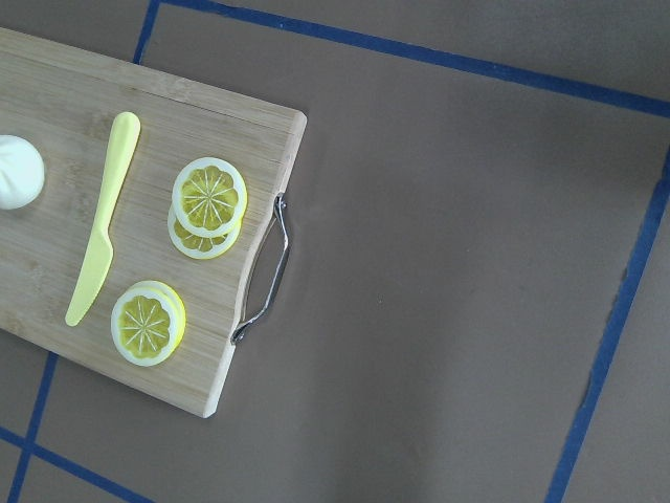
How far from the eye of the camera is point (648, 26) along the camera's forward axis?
0.315 m

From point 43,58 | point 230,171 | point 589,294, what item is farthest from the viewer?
point 43,58

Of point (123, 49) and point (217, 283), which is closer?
point (217, 283)

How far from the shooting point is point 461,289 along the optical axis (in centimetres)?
34.0

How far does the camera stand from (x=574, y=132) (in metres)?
0.325

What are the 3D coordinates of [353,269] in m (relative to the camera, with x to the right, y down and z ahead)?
(0.013, 0.015, 0.356)

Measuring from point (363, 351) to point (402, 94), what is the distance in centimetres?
18.8

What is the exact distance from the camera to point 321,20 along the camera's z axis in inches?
14.30

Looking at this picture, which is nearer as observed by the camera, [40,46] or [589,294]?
[589,294]

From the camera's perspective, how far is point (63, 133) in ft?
1.289

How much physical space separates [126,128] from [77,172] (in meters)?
0.059

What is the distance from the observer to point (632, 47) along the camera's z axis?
317 mm

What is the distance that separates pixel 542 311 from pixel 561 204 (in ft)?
0.240

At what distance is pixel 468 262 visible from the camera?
1.112ft

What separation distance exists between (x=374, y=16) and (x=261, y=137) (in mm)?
122

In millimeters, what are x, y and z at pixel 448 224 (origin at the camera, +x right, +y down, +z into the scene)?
(79, -18, 342)

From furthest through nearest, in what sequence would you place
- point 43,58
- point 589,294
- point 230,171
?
point 43,58 → point 230,171 → point 589,294

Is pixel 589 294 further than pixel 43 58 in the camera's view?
No

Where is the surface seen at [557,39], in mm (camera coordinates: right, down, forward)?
(150, -143, 327)

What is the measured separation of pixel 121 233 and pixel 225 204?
93 mm

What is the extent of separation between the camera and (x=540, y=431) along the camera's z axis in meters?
0.328

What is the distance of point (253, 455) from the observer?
0.371 m

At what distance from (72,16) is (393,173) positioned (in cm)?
30.8
